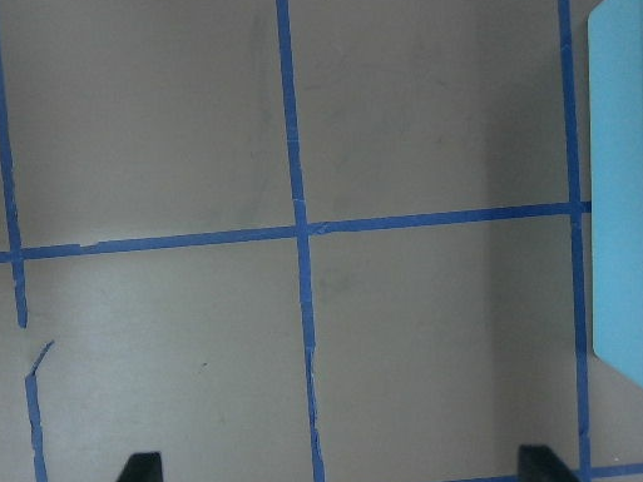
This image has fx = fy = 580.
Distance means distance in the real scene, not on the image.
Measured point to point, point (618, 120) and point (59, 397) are 52 centimetres apart.
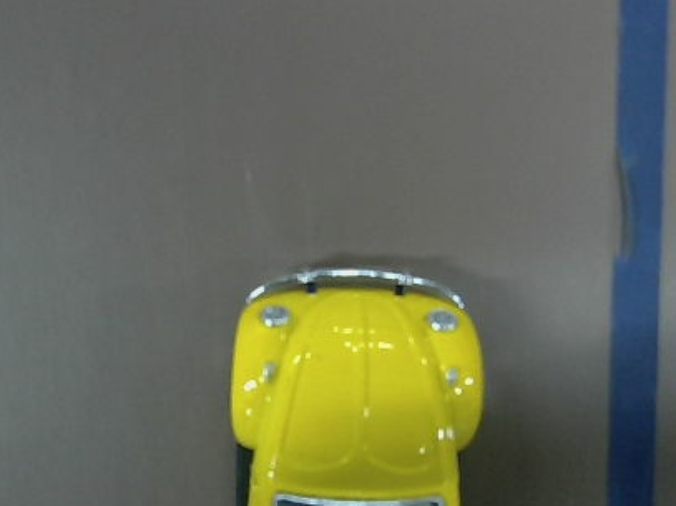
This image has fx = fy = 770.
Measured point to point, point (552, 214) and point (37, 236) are 11 centimetres apart.
